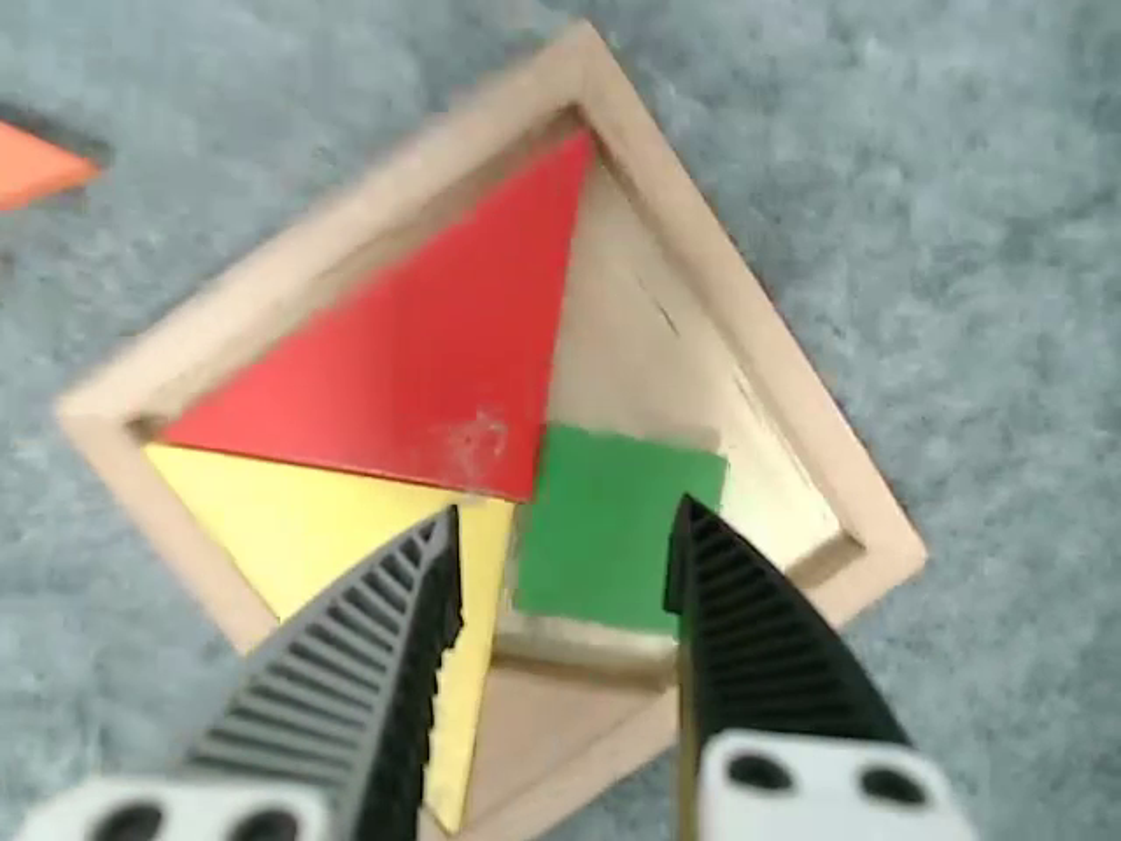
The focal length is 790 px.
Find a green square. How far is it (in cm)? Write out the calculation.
Position in the image: (592, 542)
Edge pixels: (599, 622), (634, 440)
Apparent size = √((634 − 599)² + (622 − 440)²) = 185 px
Actual size ≈ 3.7 cm
Depth = focal length × actual size / apparent size = 790 × 3.7 / 185 = 15.8 cm
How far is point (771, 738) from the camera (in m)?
0.078
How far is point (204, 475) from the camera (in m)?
0.154
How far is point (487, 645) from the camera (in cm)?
16.2
